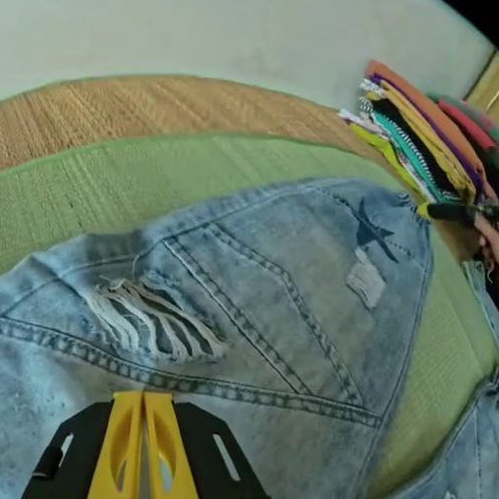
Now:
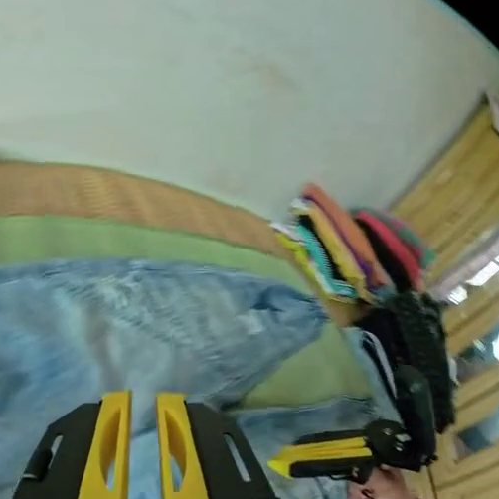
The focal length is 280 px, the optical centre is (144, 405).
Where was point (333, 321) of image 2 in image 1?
[457, 247]
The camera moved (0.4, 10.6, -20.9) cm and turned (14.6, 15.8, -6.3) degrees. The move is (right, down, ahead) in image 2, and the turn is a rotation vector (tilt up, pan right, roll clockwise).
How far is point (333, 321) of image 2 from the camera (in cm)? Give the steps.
In image 1: (457, 247)
Lens distortion: too large to triangulate
Depth by eye ≈ 81.2 cm
